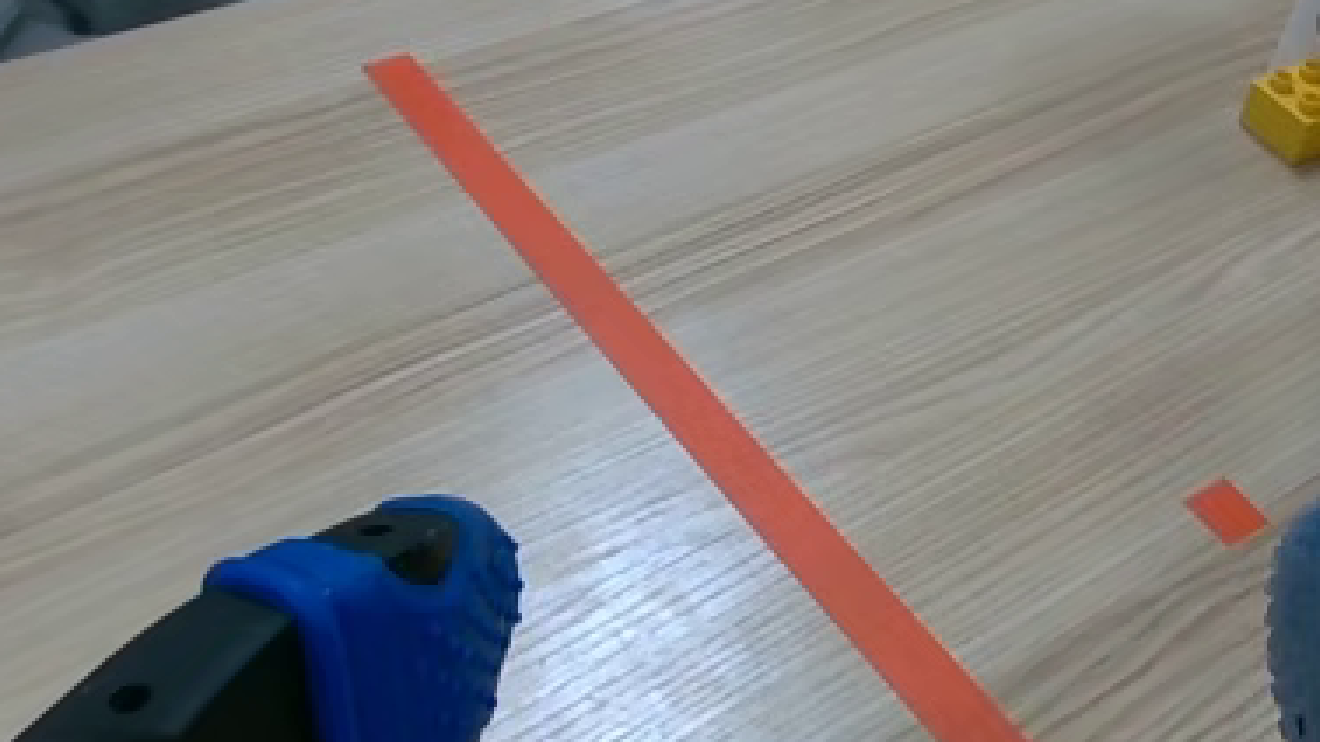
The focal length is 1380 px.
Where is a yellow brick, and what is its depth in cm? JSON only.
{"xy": [1307, 106], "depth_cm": 52.6}
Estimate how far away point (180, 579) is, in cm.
36.5
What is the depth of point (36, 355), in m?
0.411
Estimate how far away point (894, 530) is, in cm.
39.9
